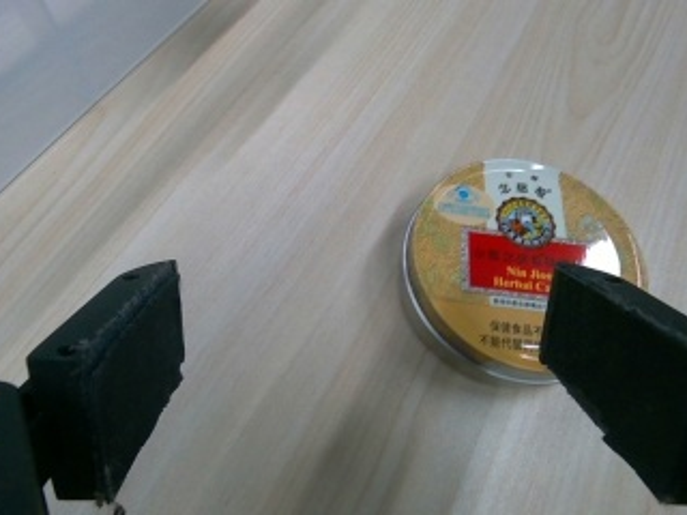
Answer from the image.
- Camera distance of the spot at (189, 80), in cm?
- around 19.0 centimeters
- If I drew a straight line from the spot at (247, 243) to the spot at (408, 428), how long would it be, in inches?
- around 3.1 inches
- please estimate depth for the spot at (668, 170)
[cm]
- around 19.0 centimeters
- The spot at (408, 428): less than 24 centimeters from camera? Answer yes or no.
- yes
